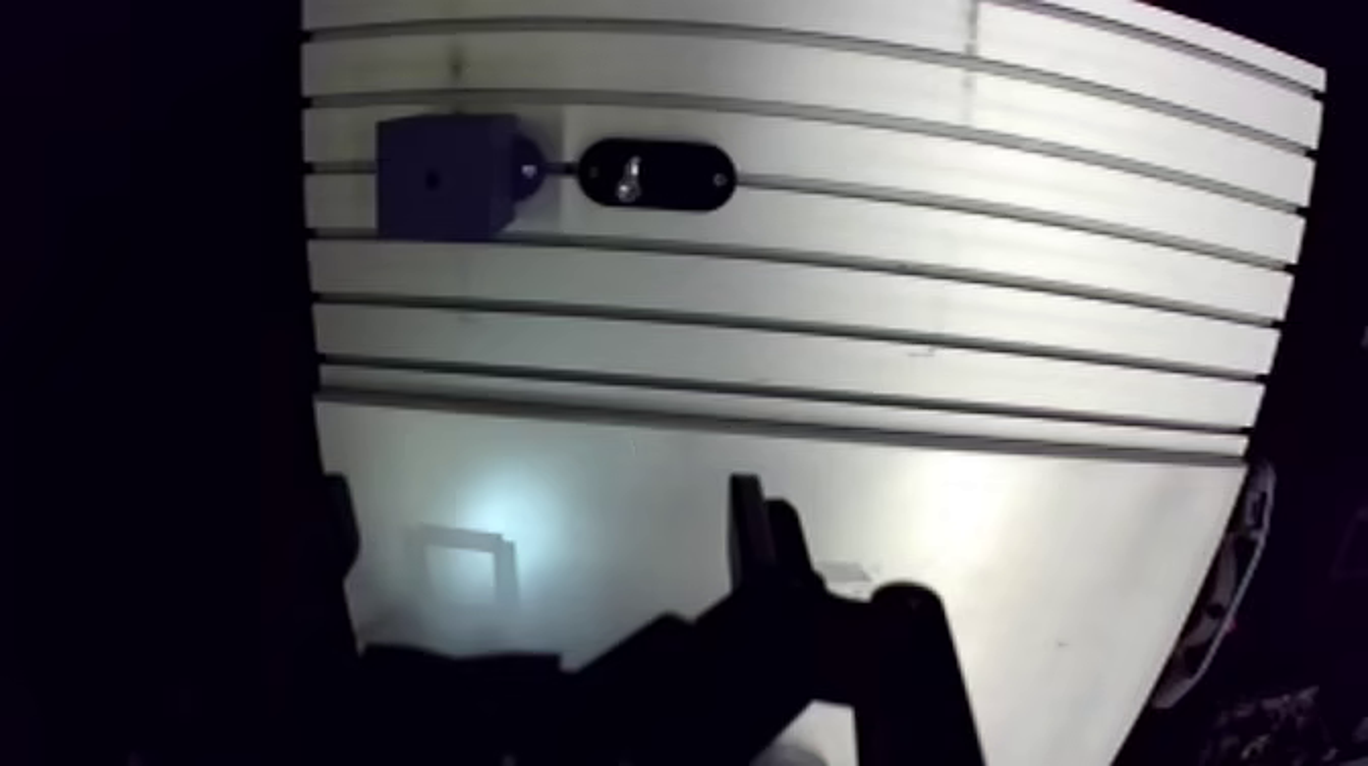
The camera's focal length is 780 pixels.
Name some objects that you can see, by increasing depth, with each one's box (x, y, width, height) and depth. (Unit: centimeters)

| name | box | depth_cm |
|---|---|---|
| purple box | [377, 114, 140, 128] | 44.4 |
| metal hook | [615, 157, 26, 47] | 46.6 |
| black oval plate | [576, 139, 161, 73] | 49.6 |

